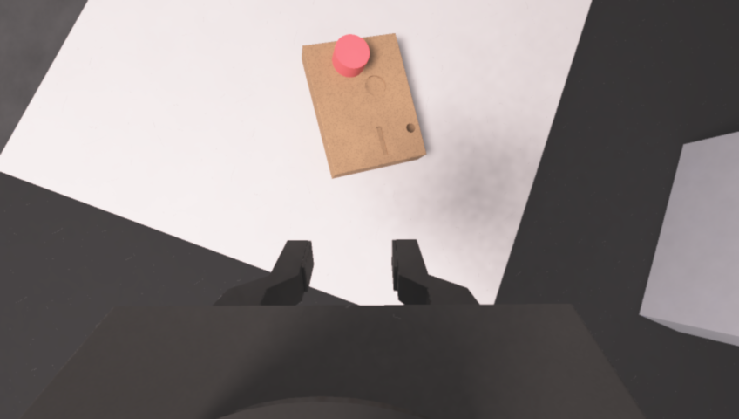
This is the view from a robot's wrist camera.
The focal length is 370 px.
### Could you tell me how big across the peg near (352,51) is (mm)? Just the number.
40

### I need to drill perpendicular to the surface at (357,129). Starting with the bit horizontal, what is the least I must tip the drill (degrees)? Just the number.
90

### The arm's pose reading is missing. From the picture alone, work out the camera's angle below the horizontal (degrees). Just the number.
77

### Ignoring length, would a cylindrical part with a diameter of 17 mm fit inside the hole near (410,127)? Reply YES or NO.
NO

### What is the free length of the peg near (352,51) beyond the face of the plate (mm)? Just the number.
25

